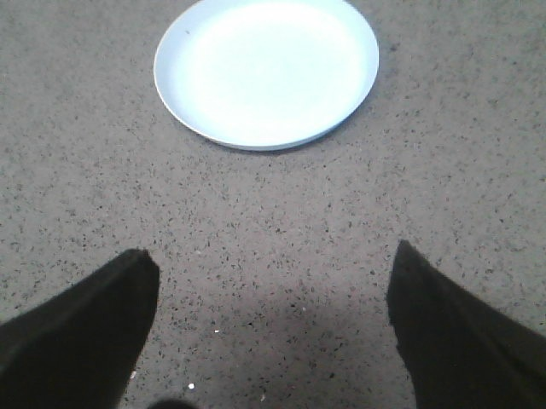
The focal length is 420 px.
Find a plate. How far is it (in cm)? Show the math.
Position in the image: (257, 74)
Edges: (154, 74), (375, 74)
Apparent size = 375 - 154 = 221 px
Real size ≈ 17.8 cm
Distance = focal length · real size / apparent size = 420 · 17.8 / 221 = 33.8 cm
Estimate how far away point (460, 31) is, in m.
0.366
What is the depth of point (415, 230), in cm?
28.1
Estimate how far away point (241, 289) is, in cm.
27.1
